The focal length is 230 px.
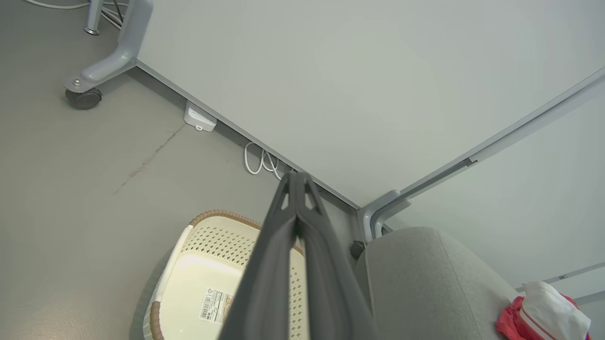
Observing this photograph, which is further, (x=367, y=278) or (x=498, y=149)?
(x=498, y=149)

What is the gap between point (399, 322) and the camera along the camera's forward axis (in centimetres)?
51.2

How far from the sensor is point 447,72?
0.582 metres

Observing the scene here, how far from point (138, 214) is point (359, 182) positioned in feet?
2.218

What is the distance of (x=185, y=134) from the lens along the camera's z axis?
67.4cm

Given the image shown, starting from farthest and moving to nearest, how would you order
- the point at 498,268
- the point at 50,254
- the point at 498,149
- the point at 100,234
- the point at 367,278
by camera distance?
1. the point at 498,268
2. the point at 498,149
3. the point at 367,278
4. the point at 100,234
5. the point at 50,254

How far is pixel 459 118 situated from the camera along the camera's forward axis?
0.662 meters

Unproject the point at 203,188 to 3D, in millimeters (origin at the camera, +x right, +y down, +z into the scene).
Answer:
(-261, 68, 610)

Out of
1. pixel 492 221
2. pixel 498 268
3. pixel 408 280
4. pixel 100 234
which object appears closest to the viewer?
pixel 100 234

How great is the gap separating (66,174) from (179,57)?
1.221ft

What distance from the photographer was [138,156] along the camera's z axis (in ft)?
1.782

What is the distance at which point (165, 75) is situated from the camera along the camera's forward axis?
24.99 inches

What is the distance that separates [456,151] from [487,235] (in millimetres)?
570

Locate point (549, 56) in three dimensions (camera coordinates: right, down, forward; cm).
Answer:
(61.6, -26.5, 53.5)

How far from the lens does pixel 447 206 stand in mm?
906

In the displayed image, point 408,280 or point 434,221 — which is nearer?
point 408,280

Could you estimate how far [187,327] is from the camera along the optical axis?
405mm

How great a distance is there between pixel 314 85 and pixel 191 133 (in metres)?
0.393

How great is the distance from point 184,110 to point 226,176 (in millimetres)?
260

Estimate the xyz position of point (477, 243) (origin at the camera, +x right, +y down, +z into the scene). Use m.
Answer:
(0.825, 0.378, 1.056)

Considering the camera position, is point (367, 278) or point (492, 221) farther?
point (492, 221)

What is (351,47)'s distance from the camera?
561mm

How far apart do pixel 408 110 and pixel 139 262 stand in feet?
2.420
